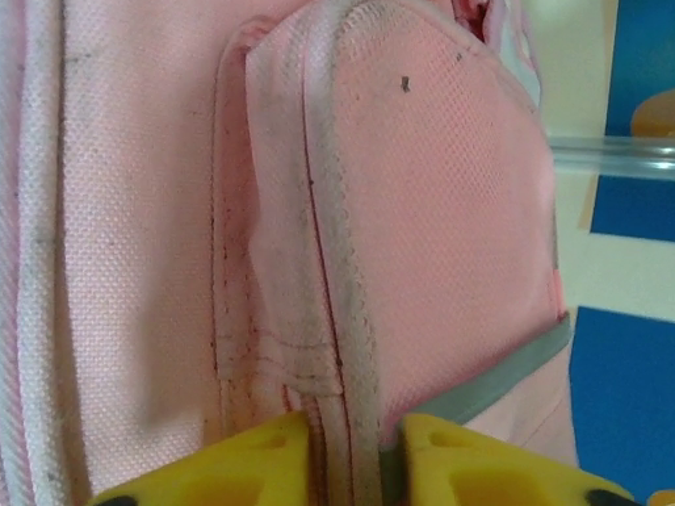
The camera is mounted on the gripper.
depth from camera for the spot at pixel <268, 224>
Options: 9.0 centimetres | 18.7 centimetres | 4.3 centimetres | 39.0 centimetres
9.0 centimetres
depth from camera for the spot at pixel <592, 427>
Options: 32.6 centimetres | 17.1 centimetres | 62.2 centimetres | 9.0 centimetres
62.2 centimetres
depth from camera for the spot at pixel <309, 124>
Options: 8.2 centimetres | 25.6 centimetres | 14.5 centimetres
8.2 centimetres
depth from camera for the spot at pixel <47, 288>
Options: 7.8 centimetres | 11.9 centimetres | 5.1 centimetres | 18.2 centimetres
7.8 centimetres
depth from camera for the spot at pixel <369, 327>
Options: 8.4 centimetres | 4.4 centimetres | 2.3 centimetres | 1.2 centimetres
8.4 centimetres
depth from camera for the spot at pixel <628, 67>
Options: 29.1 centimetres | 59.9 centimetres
59.9 centimetres
